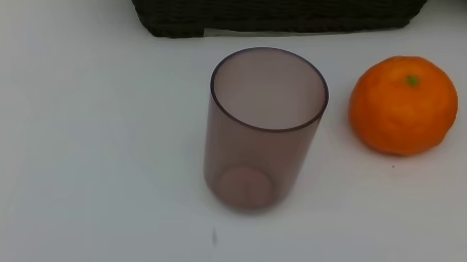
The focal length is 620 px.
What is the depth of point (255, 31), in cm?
52.2
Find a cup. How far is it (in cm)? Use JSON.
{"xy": [267, 93], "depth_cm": 39.5}
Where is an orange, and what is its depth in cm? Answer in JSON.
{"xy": [405, 100], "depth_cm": 43.3}
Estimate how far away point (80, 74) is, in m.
0.505
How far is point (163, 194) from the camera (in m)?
0.440
